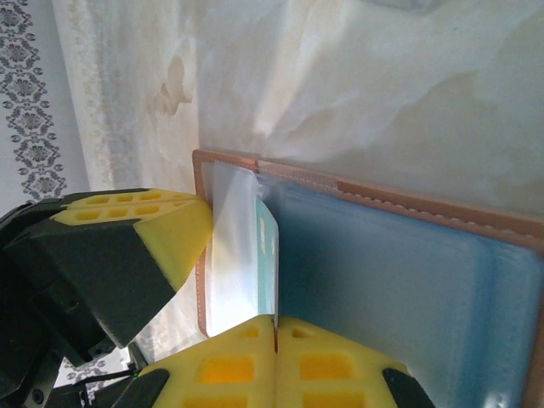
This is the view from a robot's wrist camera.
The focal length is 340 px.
depth from camera for the grey-blue inner panel at (399, 280)
7.9cm
depth from camera for the point at (50, 62)
62.3cm
depth from camera for the point at (284, 109)
10.9cm
